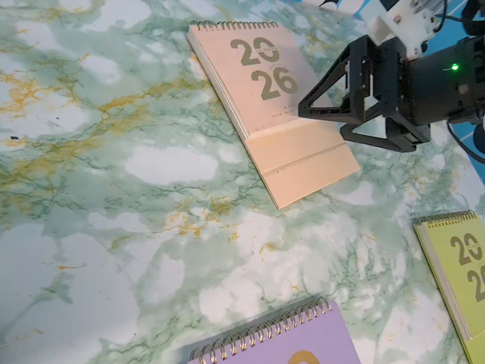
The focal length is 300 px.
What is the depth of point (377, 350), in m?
0.297
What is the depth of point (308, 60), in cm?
43.1
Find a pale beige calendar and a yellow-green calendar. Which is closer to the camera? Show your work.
Pale beige calendar: at (257, 69), depth: about 35.5 cm
Yellow-green calendar: at (463, 259), depth: about 39.5 cm
Comparison: 35.5 < 39.5
Closer to the camera: pale beige calendar
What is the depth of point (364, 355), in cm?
28.8
